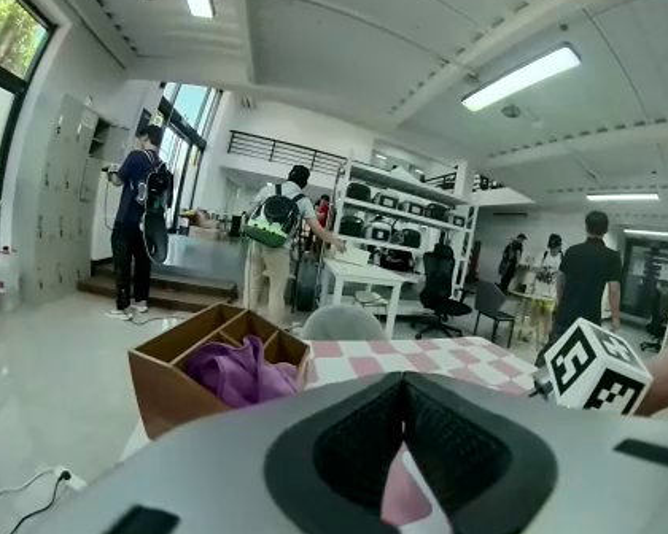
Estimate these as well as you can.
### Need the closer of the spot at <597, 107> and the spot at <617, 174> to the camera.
The spot at <597, 107>

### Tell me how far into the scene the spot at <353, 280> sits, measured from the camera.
1.9 m

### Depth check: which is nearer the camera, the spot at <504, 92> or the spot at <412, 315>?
The spot at <504, 92>

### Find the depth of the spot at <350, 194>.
2.8 m

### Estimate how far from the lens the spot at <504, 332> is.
2.8 m

